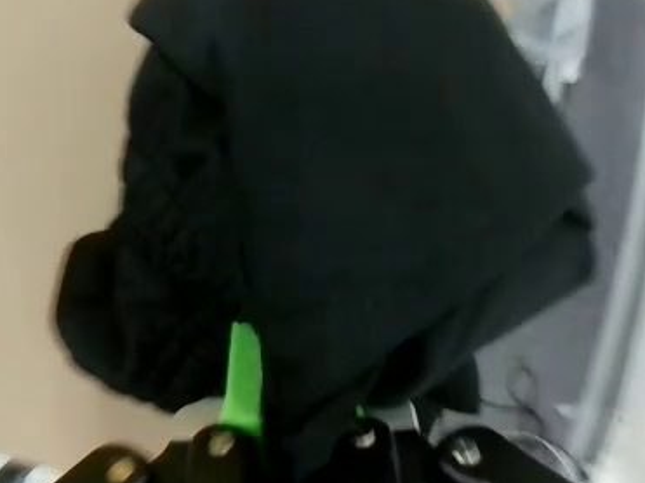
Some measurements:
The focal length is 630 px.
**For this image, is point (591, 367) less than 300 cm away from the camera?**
yes

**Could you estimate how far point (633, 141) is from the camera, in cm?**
167.3 cm

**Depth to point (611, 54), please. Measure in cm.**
164.1 cm

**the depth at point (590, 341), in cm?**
169.4 cm

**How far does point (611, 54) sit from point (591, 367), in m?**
0.908 m

